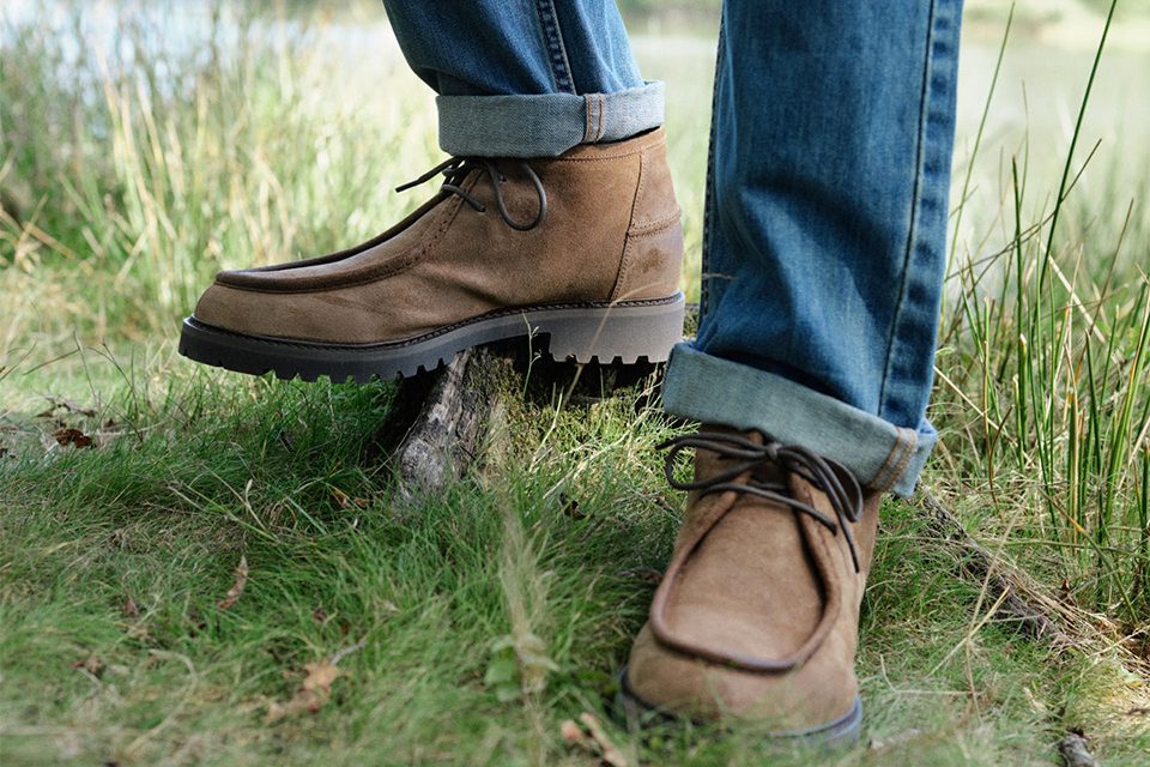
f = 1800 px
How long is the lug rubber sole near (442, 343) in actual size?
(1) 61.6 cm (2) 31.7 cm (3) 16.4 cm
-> (2) 31.7 cm
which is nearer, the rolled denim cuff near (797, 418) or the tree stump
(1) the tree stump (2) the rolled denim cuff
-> (2) the rolled denim cuff
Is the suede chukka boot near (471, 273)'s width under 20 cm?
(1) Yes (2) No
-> (1) Yes
